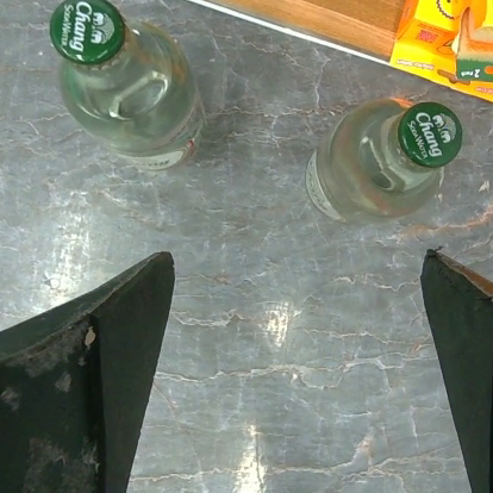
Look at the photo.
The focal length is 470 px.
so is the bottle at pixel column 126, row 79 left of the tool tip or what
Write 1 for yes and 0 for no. 1
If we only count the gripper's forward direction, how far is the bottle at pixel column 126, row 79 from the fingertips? Approx. 8.3 centimetres.
